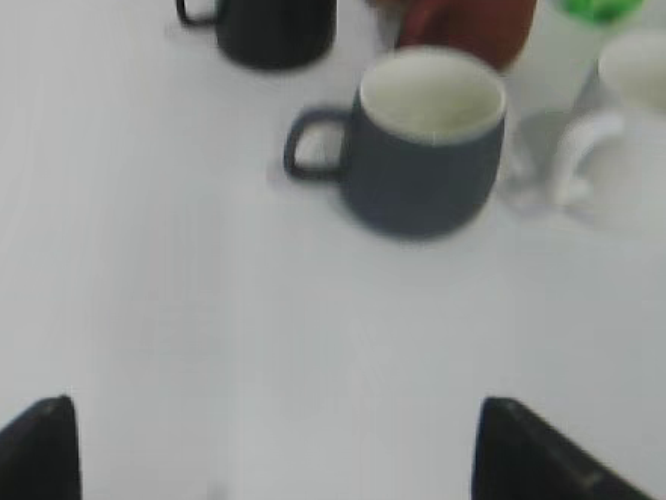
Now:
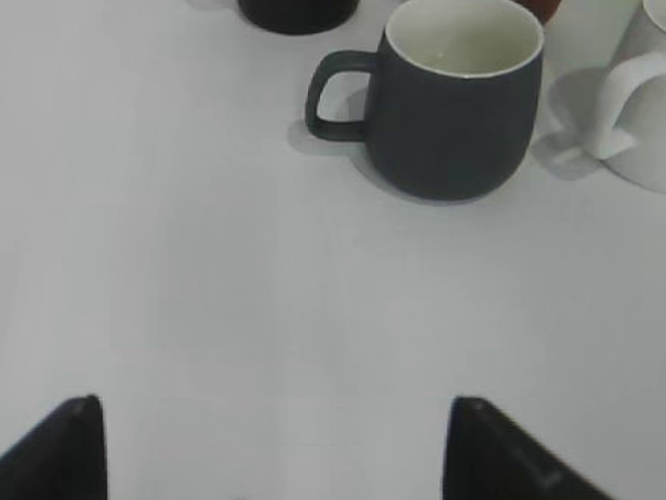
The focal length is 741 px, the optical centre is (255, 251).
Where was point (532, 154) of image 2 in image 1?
[495, 196]
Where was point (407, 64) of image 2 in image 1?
[379, 127]
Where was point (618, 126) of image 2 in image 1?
[575, 176]
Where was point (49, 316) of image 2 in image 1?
[40, 359]
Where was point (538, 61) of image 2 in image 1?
[501, 122]
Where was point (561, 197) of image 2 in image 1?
[522, 240]
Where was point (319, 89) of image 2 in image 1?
[296, 138]
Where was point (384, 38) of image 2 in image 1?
[358, 98]
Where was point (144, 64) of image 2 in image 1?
[127, 102]
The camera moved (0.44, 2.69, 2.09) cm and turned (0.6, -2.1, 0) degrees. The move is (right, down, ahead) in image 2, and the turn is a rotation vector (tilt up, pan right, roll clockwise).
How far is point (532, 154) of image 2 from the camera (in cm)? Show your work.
Match in image 1: (495, 196)
Lens distortion: small
With the camera's turn undone = (495, 196) rotated by (-0.6, 2.1, 0) degrees = (525, 203)
Disparity in y = 203 - 154 = 49 px
Pixels from centre = 203 - 251 = -48 px
Depth = (focal length × move down - pixels from centre × move ahead) / disparity = (741 × 2.69 - (-48) × 2.09) / 49 = (1993.29 - (-100.32)) / 49 = 2093.61 / 49 = 42.7 cm
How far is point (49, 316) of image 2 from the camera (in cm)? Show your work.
Match in image 1: (40, 359)
Lens distortion: small
With the camera's turn undone = (40, 359) rotated by (-0.6, 2.1, 0) degrees = (69, 366)
Disparity in y = 366 - 316 = 50 px
Pixels from centre = 366 - 251 = 115 px
Depth = (focal length × move down - pixels from centre × move ahead) / disparity = (741 × 2.69 - 115 × 2.09) / 50 = (1993.29 - 240.35) / 50 = 1752.94 / 50 = 35.1 cm
